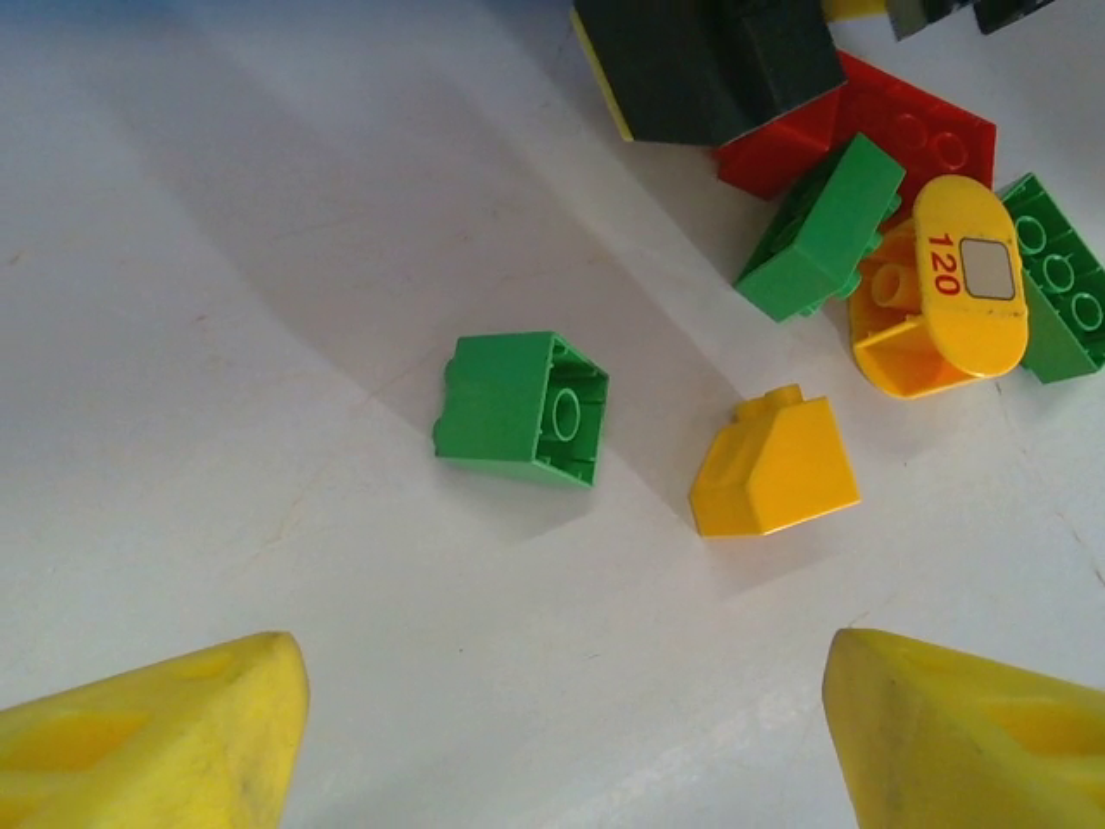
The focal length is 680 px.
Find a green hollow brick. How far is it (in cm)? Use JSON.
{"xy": [524, 410], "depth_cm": 15.5}
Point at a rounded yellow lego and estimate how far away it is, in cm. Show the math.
Position in the image: (938, 310)
Edge pixels: (923, 189), (946, 388)
Size in pixels = √((946 - 923)² + (388 - 189)²) = 200 px
Actual size ≈ 6.0 cm
Depth = focal length · actual size / size in pixels = 680 · 6.0 / 200 = 20.4 cm
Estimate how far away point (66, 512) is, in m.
0.151
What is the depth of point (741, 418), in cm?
19.5
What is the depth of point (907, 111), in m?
0.218
